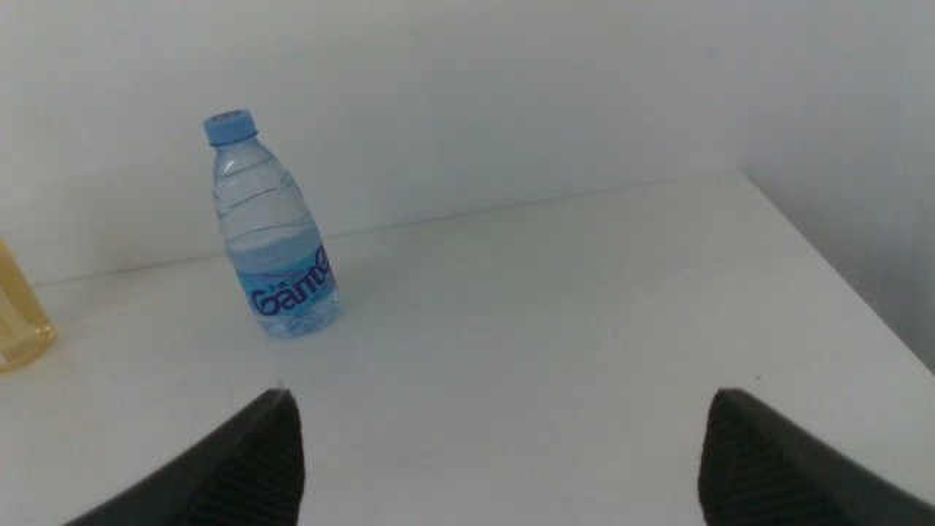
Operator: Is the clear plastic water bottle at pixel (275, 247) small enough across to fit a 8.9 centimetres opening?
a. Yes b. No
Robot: a. Yes
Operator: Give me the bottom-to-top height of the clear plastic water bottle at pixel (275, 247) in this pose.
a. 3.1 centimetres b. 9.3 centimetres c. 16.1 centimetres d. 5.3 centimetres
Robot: c. 16.1 centimetres
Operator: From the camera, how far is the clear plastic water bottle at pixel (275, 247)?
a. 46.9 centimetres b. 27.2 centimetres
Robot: a. 46.9 centimetres
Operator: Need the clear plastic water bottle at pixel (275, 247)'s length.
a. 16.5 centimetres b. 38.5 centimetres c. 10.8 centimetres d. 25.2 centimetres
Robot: a. 16.5 centimetres
